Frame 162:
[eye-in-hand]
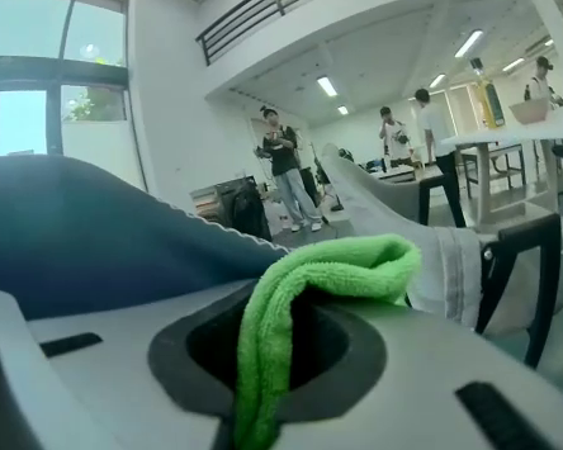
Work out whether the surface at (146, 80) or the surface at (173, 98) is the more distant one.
The surface at (173, 98).
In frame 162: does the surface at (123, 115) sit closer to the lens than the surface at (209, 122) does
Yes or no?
Yes.
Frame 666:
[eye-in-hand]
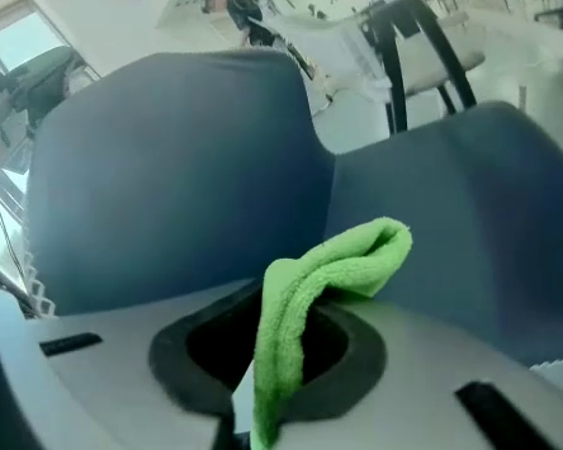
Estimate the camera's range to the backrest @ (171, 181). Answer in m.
0.22 metres.
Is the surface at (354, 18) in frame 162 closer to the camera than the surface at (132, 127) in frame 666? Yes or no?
No.
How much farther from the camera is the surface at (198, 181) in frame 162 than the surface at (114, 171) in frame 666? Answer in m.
2.19 metres.
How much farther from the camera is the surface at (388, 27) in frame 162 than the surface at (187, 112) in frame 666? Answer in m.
1.44 metres.
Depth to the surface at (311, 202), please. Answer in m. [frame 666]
0.32 metres.
